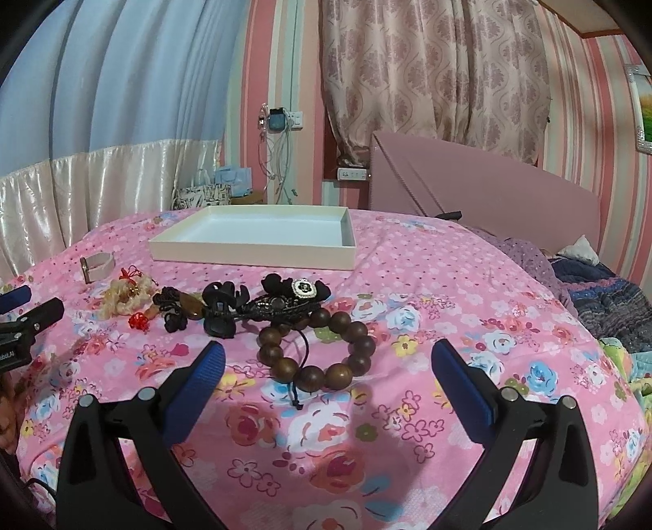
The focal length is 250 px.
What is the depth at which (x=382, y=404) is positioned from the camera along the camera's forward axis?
0.152 metres

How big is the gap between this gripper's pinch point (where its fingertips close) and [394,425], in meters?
0.079

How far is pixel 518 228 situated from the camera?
1132mm

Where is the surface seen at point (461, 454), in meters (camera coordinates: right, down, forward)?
(0.085, 0.118, 0.109)

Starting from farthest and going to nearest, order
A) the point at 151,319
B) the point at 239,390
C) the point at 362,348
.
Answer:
1. the point at 151,319
2. the point at 362,348
3. the point at 239,390

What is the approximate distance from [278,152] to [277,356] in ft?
3.969

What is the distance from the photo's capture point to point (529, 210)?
110.3 centimetres

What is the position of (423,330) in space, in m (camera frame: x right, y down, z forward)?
(0.093, 0.061, 0.225)

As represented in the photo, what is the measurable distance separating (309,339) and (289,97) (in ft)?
4.092

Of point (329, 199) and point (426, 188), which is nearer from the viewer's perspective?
point (426, 188)

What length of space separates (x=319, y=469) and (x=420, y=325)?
0.166 meters

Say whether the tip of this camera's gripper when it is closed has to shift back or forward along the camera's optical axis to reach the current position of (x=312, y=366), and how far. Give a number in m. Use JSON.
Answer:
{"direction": "forward", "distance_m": 0.039}

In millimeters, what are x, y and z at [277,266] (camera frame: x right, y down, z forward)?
(-68, -1, 342)

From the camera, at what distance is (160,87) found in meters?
0.542

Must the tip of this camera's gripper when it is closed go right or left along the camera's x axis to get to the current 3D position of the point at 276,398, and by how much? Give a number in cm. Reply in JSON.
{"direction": "left", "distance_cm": 3.6}

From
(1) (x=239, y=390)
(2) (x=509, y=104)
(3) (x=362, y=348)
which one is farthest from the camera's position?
(2) (x=509, y=104)

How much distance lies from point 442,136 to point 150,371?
143.5cm

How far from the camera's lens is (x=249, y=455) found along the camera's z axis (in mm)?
112

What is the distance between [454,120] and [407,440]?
1.380 metres

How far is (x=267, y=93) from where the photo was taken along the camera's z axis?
1.035 metres

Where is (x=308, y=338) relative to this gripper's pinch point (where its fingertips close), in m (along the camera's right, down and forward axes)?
(-0.017, 0.025, 0.086)

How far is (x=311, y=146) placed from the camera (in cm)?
115.7

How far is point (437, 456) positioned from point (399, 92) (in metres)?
1.369

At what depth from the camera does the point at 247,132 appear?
1.130 meters

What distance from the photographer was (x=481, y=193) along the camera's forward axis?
3.611ft

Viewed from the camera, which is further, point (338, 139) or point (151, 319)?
point (338, 139)

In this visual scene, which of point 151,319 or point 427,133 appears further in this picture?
point 427,133
